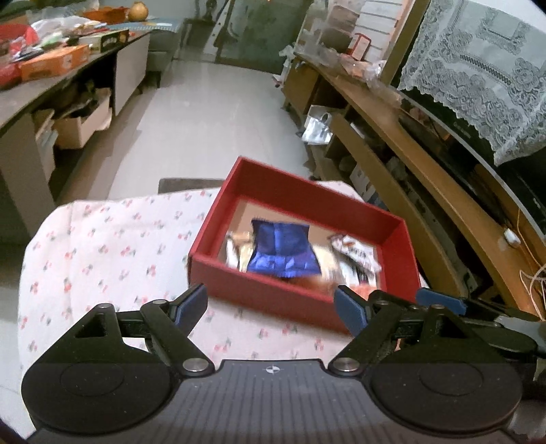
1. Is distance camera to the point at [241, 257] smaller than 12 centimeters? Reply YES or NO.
NO
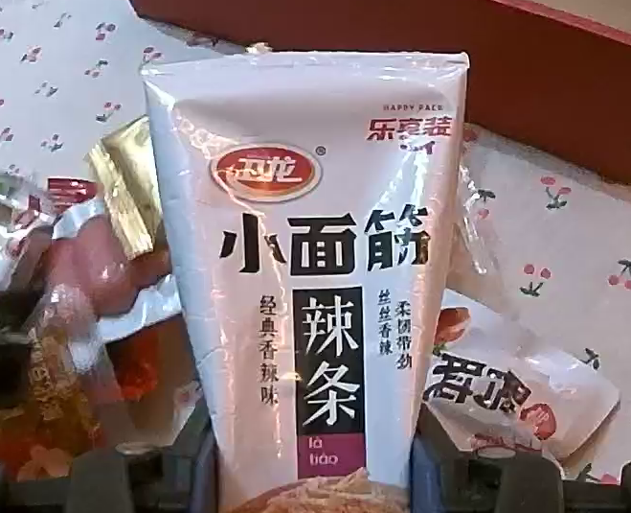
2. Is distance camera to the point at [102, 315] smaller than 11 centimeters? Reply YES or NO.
NO
